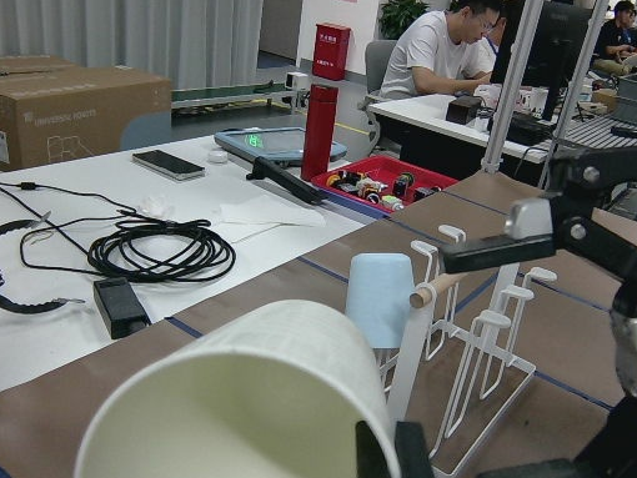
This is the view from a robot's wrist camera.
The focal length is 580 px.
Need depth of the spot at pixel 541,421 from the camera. That's 60.3 cm.
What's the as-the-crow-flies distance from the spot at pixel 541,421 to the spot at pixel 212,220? Approximately 71.5 cm.
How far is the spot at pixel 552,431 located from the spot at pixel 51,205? ~92.0 cm
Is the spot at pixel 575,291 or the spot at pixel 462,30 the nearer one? The spot at pixel 575,291, I think.
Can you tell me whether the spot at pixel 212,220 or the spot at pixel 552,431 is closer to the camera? The spot at pixel 552,431 sits closer.
